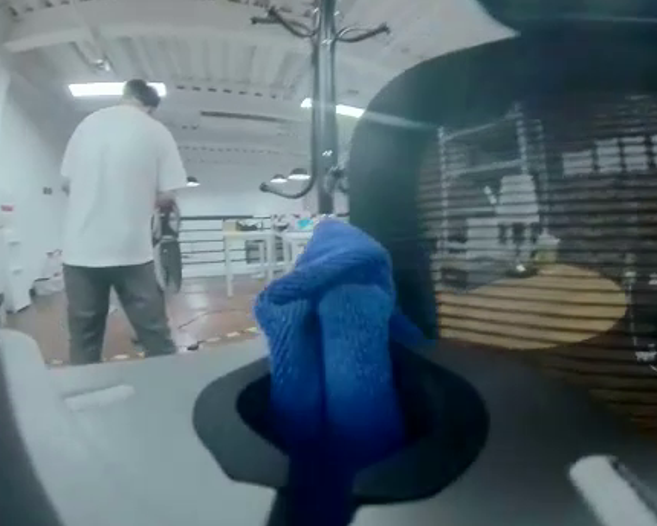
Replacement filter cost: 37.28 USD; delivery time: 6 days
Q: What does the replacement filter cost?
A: 37.28 USD
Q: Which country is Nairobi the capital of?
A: Kenya
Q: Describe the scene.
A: A blue, ribbed fabric item is bunched up in the foreground, near a dark chair with a slatted or mesh back. Behind it, a person stands facing away in a large, bright room with a dark coat stand and tables. Ceiling lights are on overhead.
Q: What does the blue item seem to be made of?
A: Ribbed or knitted fabric
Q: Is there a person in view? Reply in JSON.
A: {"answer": "yes"}
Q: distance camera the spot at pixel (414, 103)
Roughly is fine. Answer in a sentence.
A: The camera is 5 in from the spot at pixel (414, 103).
